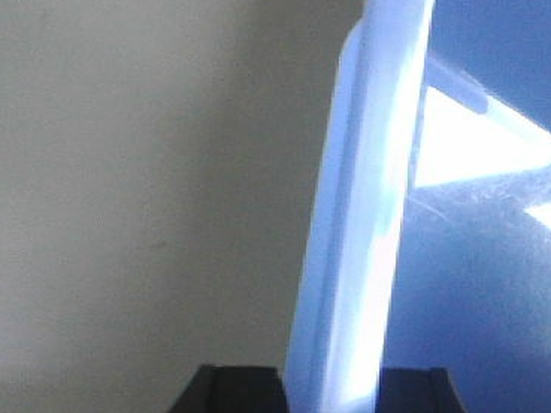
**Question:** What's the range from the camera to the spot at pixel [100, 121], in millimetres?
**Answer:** 1150 mm

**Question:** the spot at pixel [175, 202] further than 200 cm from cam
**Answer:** Nope

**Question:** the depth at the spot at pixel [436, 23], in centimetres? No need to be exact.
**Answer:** 17 cm

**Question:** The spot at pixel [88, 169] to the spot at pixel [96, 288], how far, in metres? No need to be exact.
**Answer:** 0.19 m

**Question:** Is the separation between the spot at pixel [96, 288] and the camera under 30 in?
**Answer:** Nope

